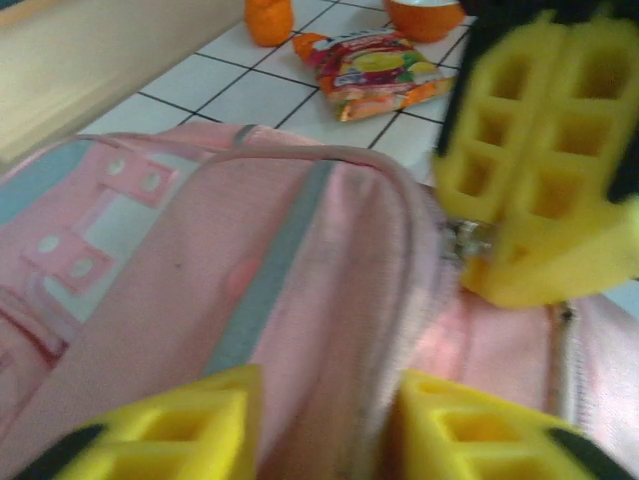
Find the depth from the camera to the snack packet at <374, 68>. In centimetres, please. 40
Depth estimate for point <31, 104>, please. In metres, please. 0.42
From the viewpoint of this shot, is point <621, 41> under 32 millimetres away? No.
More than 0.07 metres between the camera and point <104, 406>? Yes.
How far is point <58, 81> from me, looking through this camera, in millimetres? 429
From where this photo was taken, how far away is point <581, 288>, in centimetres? 10
